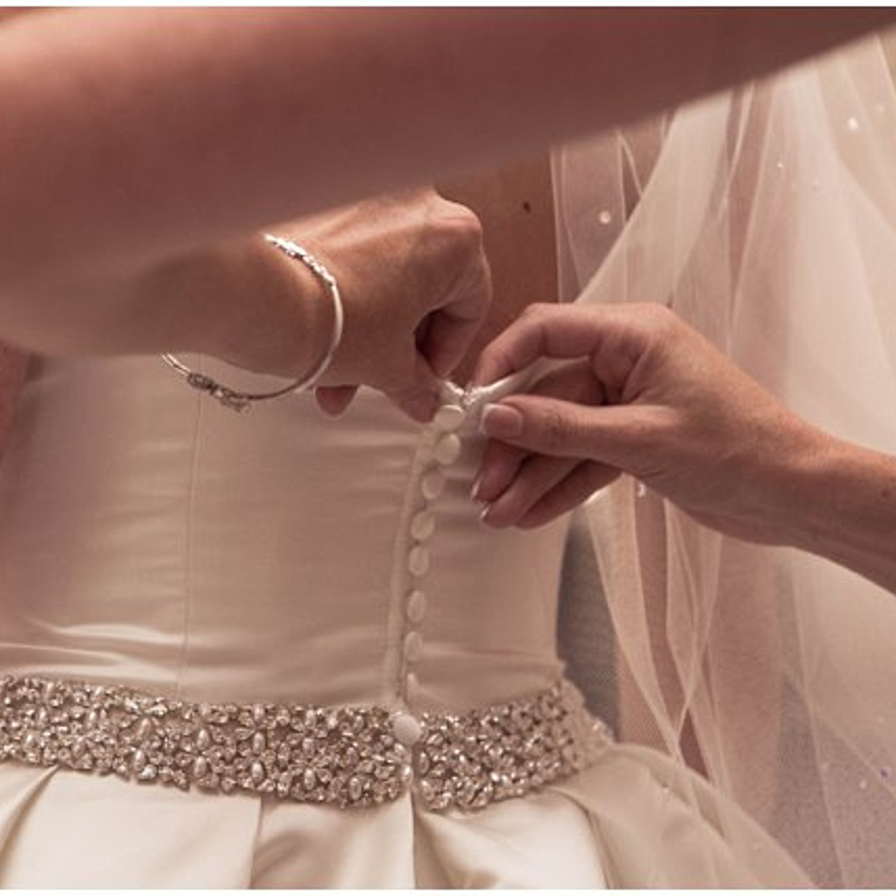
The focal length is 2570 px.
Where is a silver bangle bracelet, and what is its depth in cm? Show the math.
Pixel: (301, 383)
Edge pixels: (220, 402), (333, 274)
Size in pixels = √((333 − 220)² + (402 − 274)²) = 171 px
Physical size ≈ 6.5 cm
Distance = focal length × physical size ÷ size in pixels = 2570 × 6.5 ÷ 171 = 97.7 cm
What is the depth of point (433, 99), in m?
0.676
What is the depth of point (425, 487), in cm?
109.2
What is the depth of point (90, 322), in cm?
72.6
